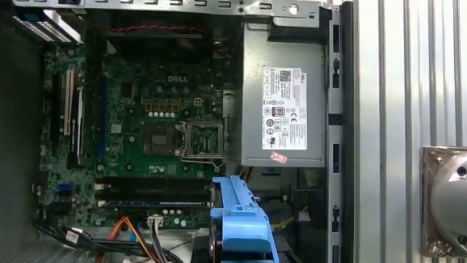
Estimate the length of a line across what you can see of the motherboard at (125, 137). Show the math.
Physical size ~ 24.5 cm
Edge pixels: (42, 132), (225, 145)
Apparent size = sqrt((225 - 42)**2 + (145 - 132)**2) = 183 px
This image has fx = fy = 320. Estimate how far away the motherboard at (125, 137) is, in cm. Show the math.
Distance = focal length * physical size / apparent size = 320 * 24.5 / 183 = 42.8 cm
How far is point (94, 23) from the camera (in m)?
0.314
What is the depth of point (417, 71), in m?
0.481
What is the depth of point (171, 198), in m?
0.424
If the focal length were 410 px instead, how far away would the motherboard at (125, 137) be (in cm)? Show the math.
Distance = focal length * physical size / apparent size = 410 * 24.5 / 183 = 54.9 cm
